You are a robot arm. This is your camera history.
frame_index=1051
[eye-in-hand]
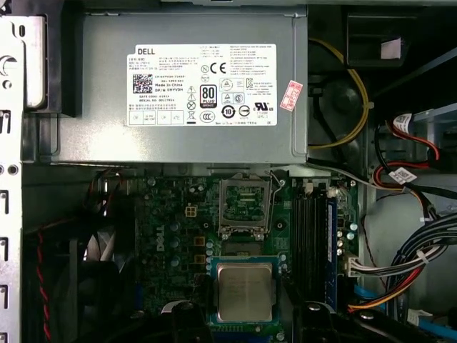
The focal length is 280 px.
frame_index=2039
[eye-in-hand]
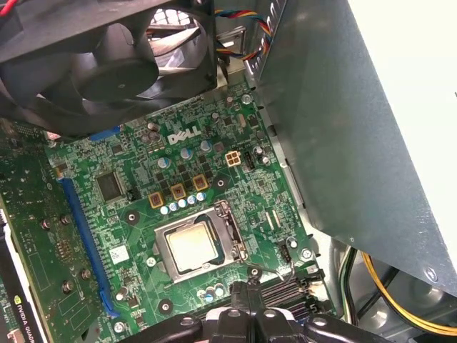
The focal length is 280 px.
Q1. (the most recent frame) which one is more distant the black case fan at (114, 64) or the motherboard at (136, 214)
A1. motherboard

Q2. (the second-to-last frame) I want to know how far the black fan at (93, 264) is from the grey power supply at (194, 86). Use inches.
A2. 5.2

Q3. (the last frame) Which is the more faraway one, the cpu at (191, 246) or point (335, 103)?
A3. cpu at (191, 246)

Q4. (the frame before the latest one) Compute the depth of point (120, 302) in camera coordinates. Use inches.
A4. 8.8

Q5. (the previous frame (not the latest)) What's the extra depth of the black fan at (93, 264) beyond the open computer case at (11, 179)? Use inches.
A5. 2.1

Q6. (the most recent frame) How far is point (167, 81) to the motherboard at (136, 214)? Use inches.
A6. 4.3

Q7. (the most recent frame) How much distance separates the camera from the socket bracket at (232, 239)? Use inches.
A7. 8.7

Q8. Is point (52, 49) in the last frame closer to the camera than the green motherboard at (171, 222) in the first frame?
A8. Yes.

